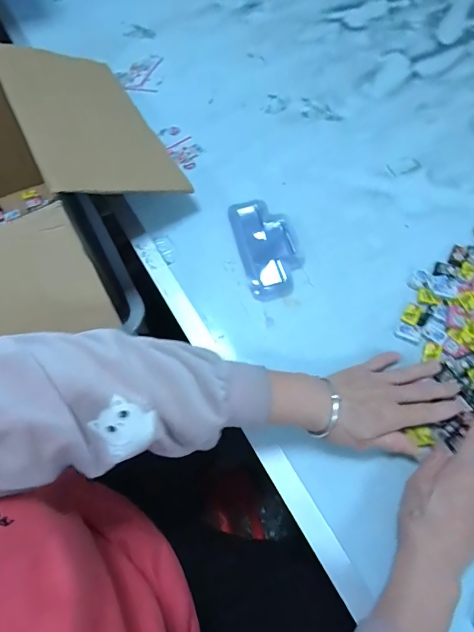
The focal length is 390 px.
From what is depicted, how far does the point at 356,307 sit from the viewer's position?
465mm

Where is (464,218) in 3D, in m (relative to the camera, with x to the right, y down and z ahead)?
(0.299, -0.129, 0.511)

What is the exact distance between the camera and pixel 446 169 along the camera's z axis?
1.789 ft

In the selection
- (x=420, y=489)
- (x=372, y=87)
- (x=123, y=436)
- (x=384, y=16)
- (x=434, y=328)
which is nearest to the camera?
(x=123, y=436)

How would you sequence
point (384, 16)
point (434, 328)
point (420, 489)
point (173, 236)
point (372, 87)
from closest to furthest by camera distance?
point (420, 489), point (434, 328), point (173, 236), point (372, 87), point (384, 16)

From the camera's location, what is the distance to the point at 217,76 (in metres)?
0.640

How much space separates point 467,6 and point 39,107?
0.772 metres

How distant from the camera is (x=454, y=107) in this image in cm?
60.5

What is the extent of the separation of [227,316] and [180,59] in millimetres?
482

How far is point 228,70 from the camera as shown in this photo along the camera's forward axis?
2.116ft

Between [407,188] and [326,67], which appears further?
[326,67]

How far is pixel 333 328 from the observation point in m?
0.456

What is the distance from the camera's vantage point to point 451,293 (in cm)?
45.6

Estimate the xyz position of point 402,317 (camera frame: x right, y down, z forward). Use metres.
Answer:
(0.192, 0.002, 0.454)

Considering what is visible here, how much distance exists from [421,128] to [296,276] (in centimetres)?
32.6

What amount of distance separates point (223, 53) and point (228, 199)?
1.036ft

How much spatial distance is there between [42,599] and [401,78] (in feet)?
2.573

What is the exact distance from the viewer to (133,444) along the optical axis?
28.8cm

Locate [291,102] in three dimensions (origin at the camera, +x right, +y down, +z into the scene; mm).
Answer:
(88, -343, 623)

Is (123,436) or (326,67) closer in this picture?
(123,436)

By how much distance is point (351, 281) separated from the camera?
48.1cm

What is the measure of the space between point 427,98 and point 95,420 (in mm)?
677

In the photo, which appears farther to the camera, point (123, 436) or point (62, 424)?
point (123, 436)
